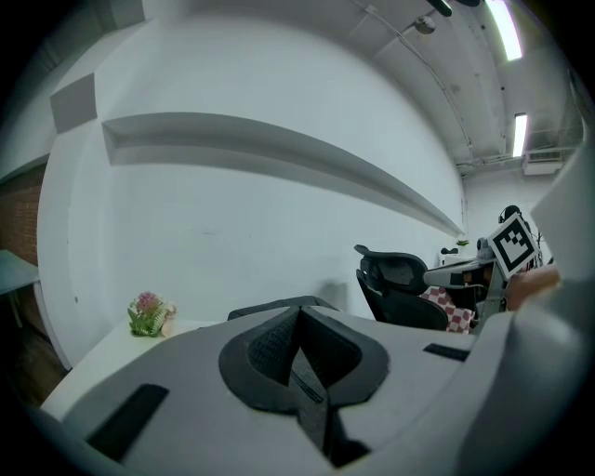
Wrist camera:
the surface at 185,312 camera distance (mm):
474
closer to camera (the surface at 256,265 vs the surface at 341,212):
surface at 256,265
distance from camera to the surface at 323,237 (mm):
726
